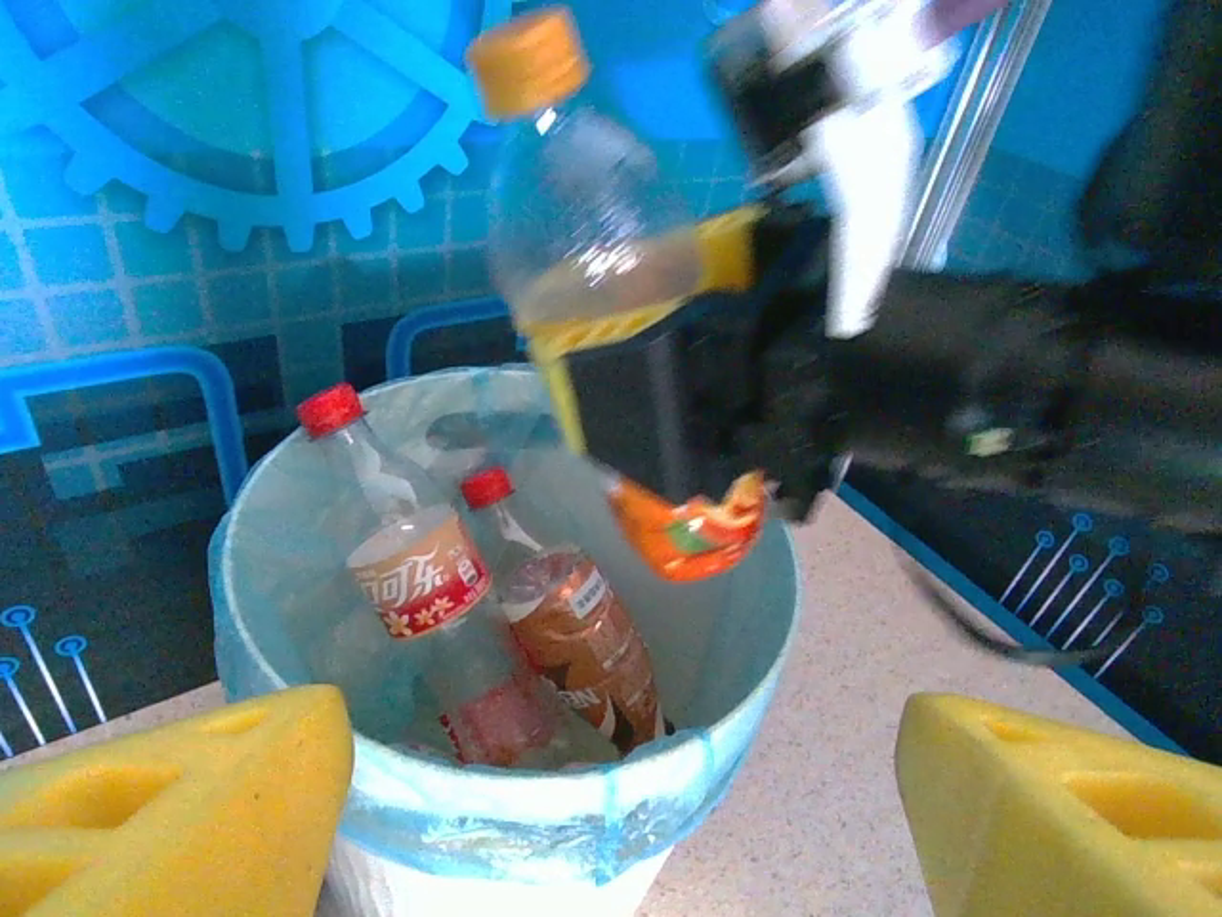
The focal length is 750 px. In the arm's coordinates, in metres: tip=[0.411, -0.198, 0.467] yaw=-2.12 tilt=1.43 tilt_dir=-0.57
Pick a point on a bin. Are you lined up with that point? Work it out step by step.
Bin: pixel (277, 574)
Spot straight below the gripper: below the picture
Gap right in the picture ≈ -0.130 m
Gap up in the picture ≈ 0.188 m
Picture right, in the arm's axes = (cos(yaw), sin(yaw)) = (cos(-2.12), sin(-2.12)) = (-0.522, -0.853)
Picture up, in the arm's axes = (-sin(yaw), cos(yaw)) = (0.853, -0.522)
Move = gap right × picture right + gap up × picture up = -0.130 × (-0.522, -0.853) + 0.188 × (0.853, -0.522) = (0.228, 0.013) m
New position = tip + move = (0.411, -0.198) + (0.228, 0.013) = (0.639, -0.185) m
Length of the move = √(0.228² + 0.013²) = 0.228 m
Lined up (within 0.02 m)? 0.228 ≥ 0.02, so no
